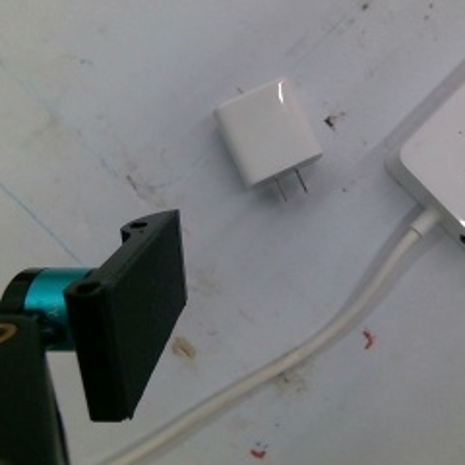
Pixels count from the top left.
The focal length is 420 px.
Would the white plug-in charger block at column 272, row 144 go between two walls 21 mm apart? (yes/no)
No
